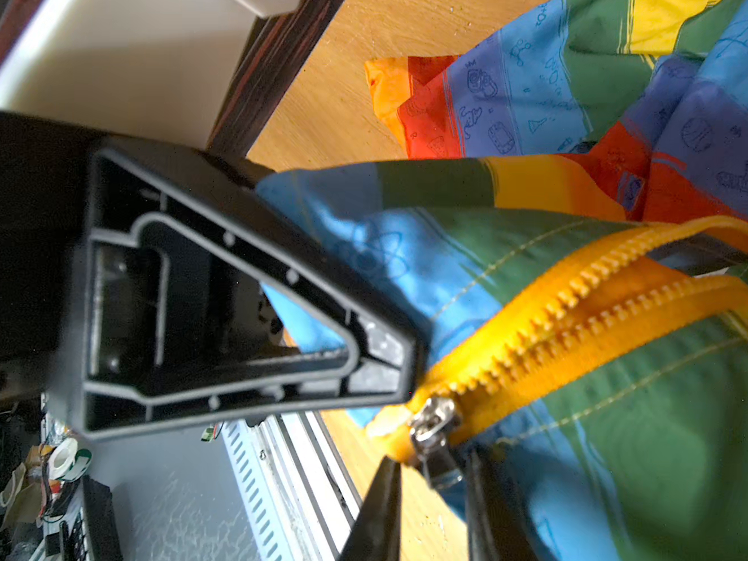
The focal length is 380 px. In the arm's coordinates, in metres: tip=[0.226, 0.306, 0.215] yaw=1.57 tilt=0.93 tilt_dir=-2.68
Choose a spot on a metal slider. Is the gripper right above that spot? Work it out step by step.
Metal slider: pixel (432, 425)
Going straight down, the gripper lands at: (571, 423)
Error right in the image ≈ 0.011 m, after correcting for the viewing angle (in raw pixels, the point is left of the landing spot)
Error up in the image ≈ 0.011 m
Image right, in the arm's axes = (cos(yaw), sin(yaw)) = (cos(1.57), sin(1.57)) = (0.001, 1.000)
Image up, in the arm's axes = (-sin(yaw), cos(yaw)) = (-1.000, 0.001)
Move = error right × image right + error up × image up = 0.011 × (0.001, 1.000) + 0.011 × (-1.000, 0.001) = (-0.011, 0.011) m
Goal = tip + move = (0.226, 0.306) + (-0.011, 0.011) = (0.215, 0.317) m
Distance to move = √((-0.011)² + 0.011²) = 0.016 m
Lined up (within 0.02 m)? 0.016 < 0.02, so yes
